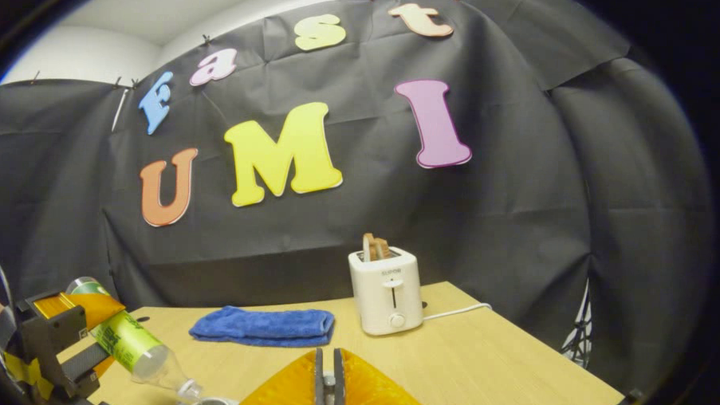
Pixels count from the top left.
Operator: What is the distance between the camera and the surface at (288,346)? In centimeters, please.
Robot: 40 cm
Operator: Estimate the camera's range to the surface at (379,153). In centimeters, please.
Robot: 69 cm
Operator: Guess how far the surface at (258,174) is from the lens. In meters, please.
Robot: 0.73 m
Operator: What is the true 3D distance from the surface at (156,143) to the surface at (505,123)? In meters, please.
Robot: 1.29 m
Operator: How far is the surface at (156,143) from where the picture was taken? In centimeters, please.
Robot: 81 cm
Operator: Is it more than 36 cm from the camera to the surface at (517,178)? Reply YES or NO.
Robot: YES
